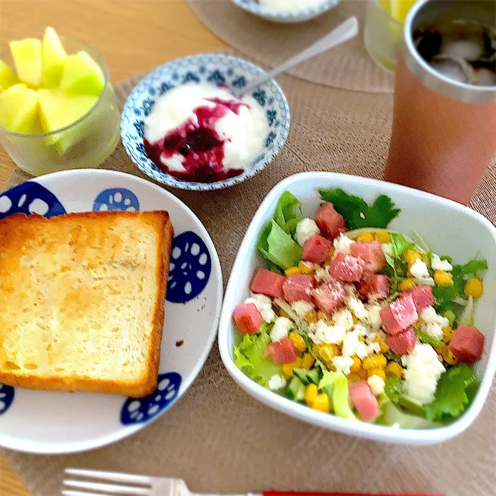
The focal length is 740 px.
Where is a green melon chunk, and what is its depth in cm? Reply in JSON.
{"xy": [64, 116], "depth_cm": 47.0}
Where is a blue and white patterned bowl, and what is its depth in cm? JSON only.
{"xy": [203, 74], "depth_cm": 50.9}
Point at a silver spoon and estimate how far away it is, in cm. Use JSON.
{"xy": [308, 52], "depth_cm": 53.6}
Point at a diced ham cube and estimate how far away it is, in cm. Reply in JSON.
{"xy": [364, 401], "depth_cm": 37.0}
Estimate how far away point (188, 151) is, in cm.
47.0
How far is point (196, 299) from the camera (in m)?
0.434
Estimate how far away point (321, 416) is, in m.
0.362
